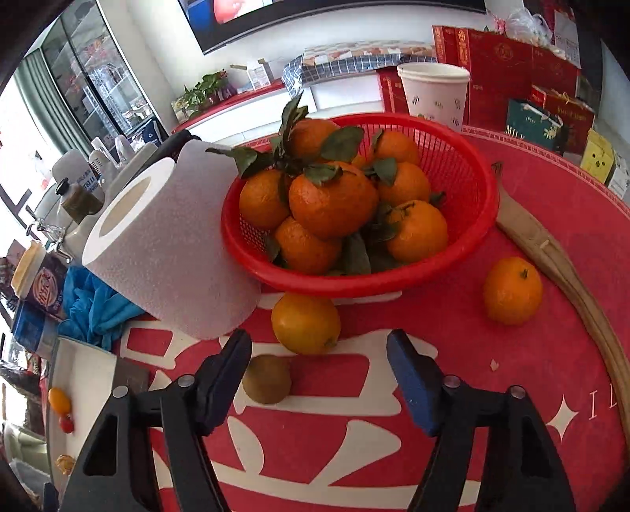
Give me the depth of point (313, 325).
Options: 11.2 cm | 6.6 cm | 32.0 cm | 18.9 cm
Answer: 11.2 cm
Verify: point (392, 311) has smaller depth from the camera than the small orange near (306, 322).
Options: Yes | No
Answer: No
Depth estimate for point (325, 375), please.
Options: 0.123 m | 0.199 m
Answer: 0.123 m
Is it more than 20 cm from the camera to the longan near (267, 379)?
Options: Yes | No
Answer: No
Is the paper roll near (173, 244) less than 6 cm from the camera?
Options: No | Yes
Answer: No
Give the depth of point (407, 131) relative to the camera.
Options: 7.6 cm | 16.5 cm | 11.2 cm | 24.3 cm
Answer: 16.5 cm
